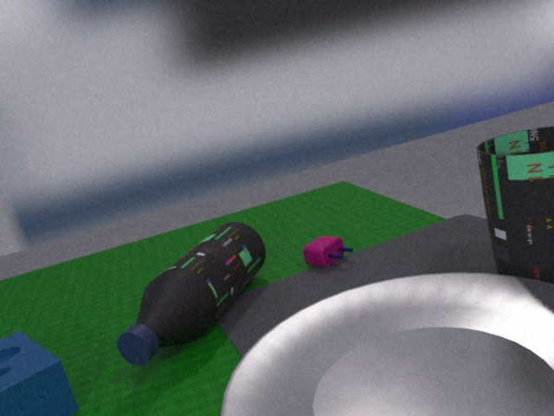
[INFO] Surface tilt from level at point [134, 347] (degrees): 90
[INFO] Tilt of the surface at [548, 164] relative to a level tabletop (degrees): 90
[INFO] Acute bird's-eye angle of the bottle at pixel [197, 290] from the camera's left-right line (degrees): 69
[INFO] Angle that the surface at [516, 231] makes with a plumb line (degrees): 2
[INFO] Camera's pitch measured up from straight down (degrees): 75
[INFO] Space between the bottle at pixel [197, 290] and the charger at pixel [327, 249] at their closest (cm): 4.1
